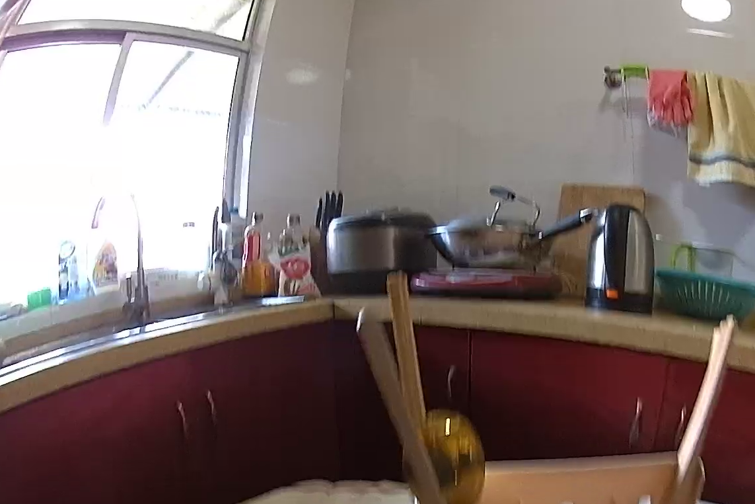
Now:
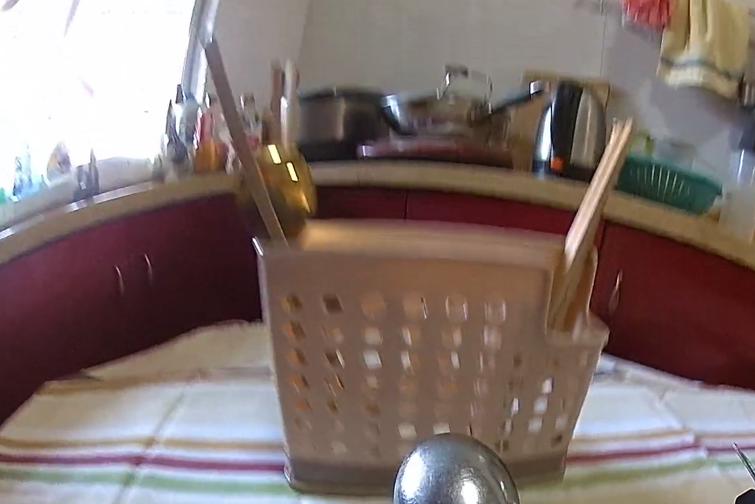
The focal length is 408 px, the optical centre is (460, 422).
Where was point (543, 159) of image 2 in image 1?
[598, 287]
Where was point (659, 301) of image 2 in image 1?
[720, 430]
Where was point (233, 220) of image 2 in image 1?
[292, 355]
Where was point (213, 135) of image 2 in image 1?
[262, 257]
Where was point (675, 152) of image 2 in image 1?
[715, 259]
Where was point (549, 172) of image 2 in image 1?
[605, 301]
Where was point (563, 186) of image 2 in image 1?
[626, 322]
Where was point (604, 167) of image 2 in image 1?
[709, 375]
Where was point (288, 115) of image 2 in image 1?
[336, 239]
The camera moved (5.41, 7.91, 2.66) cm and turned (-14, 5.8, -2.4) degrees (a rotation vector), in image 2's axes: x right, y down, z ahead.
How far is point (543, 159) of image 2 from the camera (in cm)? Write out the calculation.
Match in image 1: (598, 287)
Lens distortion: too large to triangulate
Depth: about 66.8 cm
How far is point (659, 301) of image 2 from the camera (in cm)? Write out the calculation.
Match in image 1: (720, 430)
Lens distortion: too large to triangulate
Depth: about 58.3 cm
